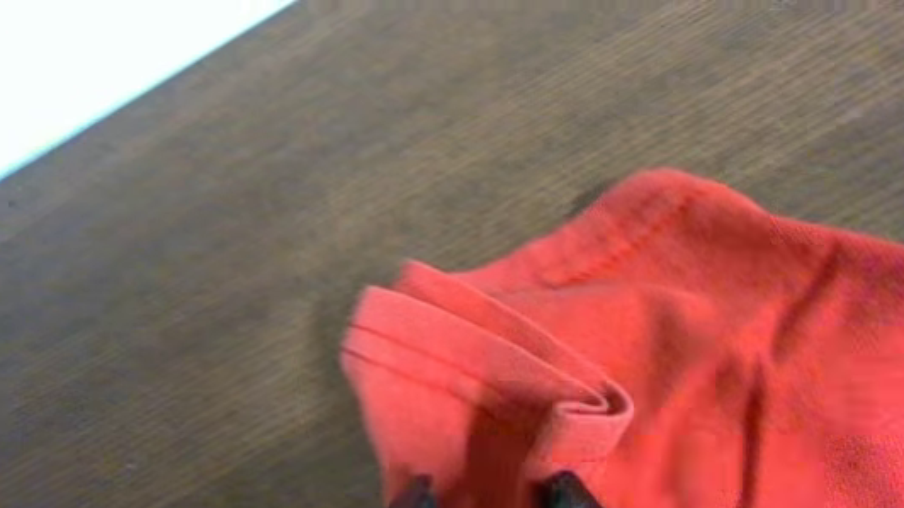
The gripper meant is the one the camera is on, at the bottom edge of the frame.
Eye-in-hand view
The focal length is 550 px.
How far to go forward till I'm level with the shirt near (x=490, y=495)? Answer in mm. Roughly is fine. 8 millimetres
